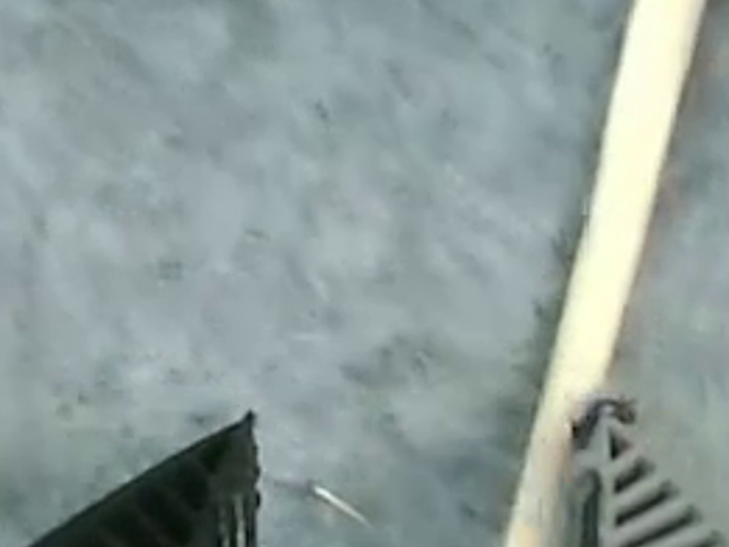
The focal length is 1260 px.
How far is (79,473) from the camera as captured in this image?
0.425 ft

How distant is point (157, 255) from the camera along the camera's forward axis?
119 millimetres

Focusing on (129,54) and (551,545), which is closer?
(129,54)

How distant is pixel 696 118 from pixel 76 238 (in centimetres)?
5.8

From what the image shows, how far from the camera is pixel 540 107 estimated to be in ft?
0.370

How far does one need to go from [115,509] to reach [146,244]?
0.081 feet

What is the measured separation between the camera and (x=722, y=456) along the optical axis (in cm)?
13.0

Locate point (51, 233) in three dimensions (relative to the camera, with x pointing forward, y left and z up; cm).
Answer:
(11.7, 2.9, 0.4)

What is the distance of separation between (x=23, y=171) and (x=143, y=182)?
0.011 meters

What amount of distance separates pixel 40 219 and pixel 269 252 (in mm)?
22

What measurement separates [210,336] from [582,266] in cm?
3.6

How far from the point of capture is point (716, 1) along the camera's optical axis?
0.109 meters

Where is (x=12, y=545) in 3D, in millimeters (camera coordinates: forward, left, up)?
(134, 37, -29)

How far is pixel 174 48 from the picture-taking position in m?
0.110

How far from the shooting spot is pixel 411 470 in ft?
0.427

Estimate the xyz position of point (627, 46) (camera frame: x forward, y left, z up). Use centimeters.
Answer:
(11.0, -2.3, 2.0)

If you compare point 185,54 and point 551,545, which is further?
point 551,545

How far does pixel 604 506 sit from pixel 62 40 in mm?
62

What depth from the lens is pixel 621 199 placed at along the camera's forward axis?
4.55 inches

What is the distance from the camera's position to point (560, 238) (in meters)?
0.119
